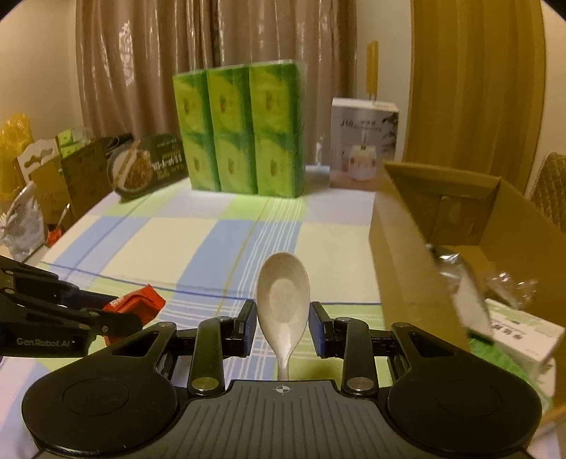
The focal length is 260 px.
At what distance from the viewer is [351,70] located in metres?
1.15

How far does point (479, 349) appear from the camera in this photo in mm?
164

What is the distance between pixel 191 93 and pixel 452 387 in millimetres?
547

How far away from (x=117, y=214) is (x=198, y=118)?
0.27 m

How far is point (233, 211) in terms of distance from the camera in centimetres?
48.0

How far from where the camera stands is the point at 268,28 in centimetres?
105.3

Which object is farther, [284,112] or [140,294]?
[284,112]

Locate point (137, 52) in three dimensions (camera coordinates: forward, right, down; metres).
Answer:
(1.110, -0.871, -1.165)

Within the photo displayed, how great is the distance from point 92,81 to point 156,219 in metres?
1.70

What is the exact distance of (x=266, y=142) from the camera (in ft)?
1.50

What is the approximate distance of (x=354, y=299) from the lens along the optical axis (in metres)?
0.30

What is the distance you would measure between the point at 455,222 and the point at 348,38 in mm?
1257

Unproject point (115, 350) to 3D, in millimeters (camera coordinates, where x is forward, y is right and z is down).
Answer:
(65, -51, 33)

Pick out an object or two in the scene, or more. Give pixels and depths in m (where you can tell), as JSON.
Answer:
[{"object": "pale spoon", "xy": [283, 293], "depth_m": 0.149}, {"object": "crinkled clear bag", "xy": [460, 279]}, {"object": "dark oval food tray", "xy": [149, 168], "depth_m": 0.547}, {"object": "white appliance box", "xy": [364, 141], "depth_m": 0.474}]

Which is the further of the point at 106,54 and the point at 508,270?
the point at 106,54

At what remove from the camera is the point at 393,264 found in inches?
9.66

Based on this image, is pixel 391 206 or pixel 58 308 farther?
pixel 391 206

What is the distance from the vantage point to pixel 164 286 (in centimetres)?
32.5
